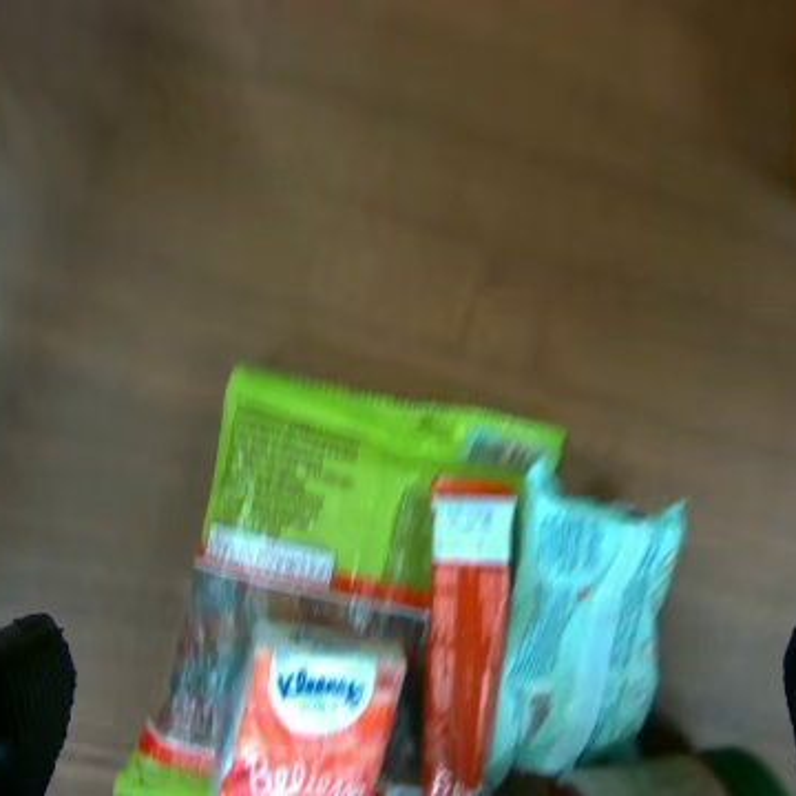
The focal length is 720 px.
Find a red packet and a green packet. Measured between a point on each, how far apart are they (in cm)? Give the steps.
Red packet: pixel (472, 505), depth ≈ 28.2 cm
Green packet: pixel (334, 454), depth ≈ 27.8 cm
Offset in the image plane ≈ 5.7 cm
Depth offset = 28.2 - 27.8 = 0.4 cm
Straight-line distance = √(offset in the image plane² + depth offset²) = √(5.7² + 0.4²) = 5.7 cm
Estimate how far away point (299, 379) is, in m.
0.297
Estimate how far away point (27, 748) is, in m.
0.086
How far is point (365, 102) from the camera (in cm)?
31.2
